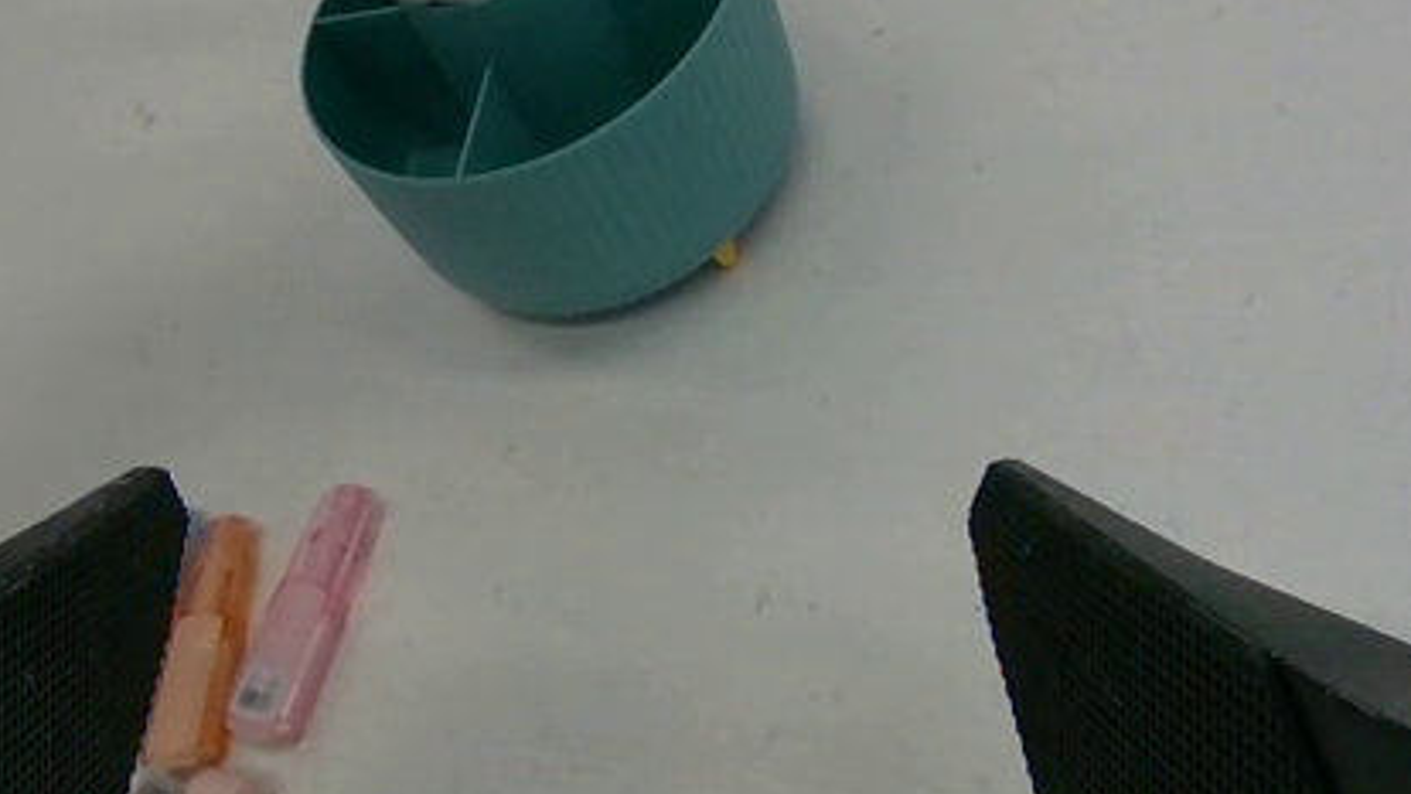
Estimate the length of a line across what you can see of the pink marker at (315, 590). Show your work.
Physical span ~ 8.5 cm
Opposite edges: (257, 746), (354, 487)
Apparent span = sqrt((354 - 257)**2 + (746 - 487)**2) = 277 px
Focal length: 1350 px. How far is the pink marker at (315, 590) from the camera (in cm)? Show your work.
Depth = focal length * physical span / apparent span = 1350 * 8.5 / 277 = 41.4 cm
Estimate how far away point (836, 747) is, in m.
0.348
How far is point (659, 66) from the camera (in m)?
0.415
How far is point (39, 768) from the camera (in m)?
0.112
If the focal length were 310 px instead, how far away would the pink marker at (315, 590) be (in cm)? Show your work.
Depth = focal length * physical span / apparent span = 310 * 8.5 / 277 = 9.5 cm
